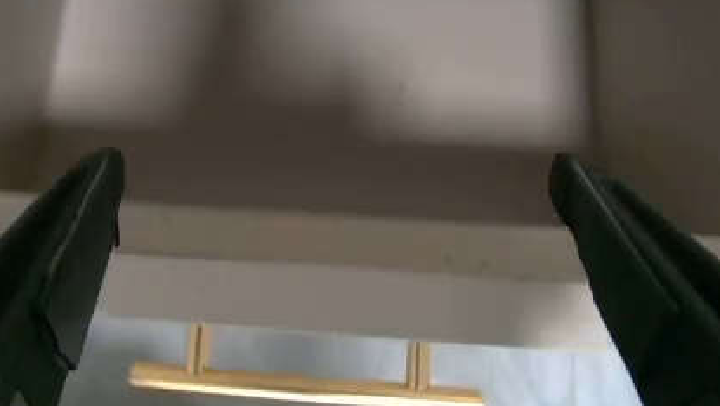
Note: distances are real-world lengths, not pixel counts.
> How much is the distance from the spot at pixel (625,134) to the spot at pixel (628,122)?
0.6 centimetres
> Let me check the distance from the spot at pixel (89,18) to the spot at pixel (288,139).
14.3 centimetres
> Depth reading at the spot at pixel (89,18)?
32.6 centimetres
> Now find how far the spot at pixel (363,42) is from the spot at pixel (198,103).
10.3 centimetres
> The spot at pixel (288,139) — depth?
32.7 centimetres
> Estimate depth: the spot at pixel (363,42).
33.2 centimetres
